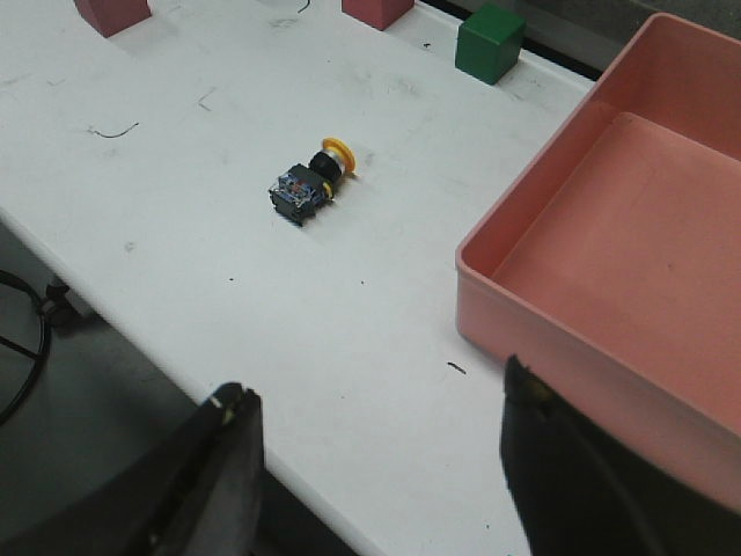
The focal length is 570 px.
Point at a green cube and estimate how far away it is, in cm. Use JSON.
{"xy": [490, 37], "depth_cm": 54.2}
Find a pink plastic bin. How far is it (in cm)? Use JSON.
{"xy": [600, 271], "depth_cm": 45.6}
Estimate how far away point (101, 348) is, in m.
1.260
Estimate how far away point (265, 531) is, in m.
1.065
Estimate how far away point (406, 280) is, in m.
0.461
